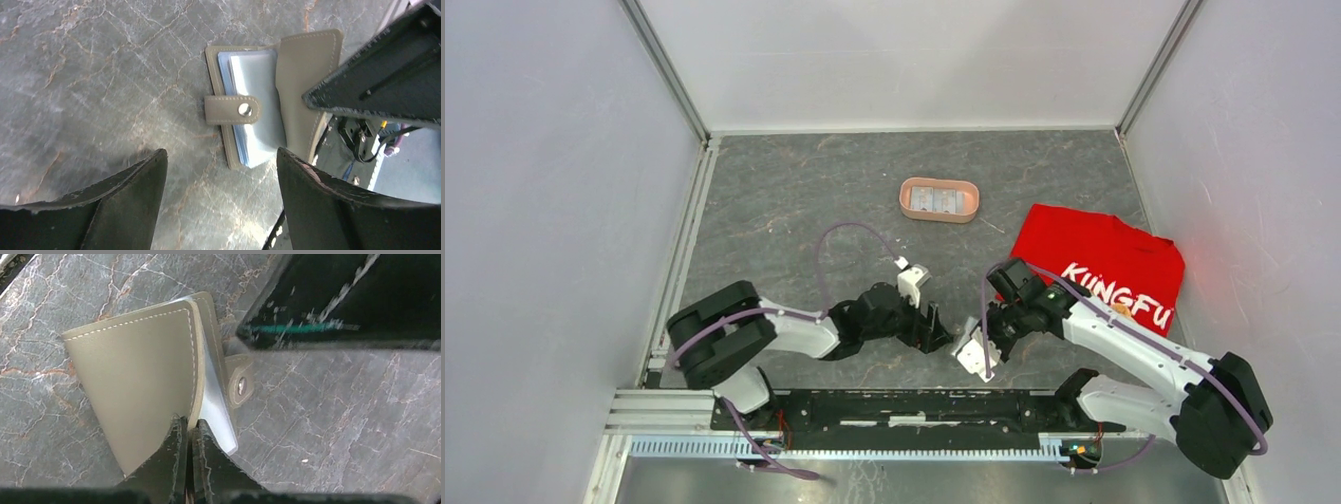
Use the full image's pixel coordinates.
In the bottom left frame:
the spot at pixel (154, 315) to the spot at pixel (189, 429) depth separation: 56 millimetres
the spot at pixel (429, 289)–the spot at pixel (423, 368) distance: 225 millimetres
d(the spot at pixel (25, 399), the spot at pixel (158, 316)): 84 millimetres
